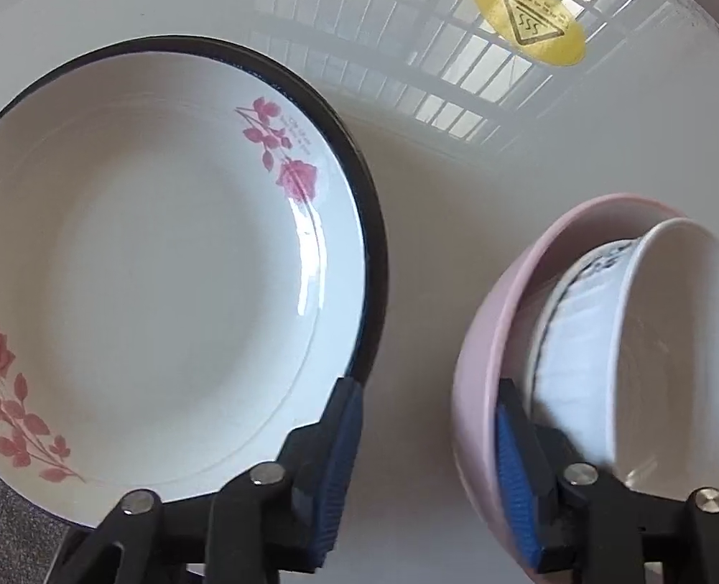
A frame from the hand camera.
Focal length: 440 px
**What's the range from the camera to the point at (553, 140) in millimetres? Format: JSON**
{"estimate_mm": 229}

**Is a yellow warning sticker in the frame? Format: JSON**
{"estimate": true}

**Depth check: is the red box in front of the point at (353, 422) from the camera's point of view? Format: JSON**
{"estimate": null}

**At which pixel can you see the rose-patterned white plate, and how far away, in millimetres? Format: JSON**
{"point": [142, 270], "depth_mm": 153}

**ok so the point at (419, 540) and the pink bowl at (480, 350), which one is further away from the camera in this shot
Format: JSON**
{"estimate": "point at (419, 540)"}

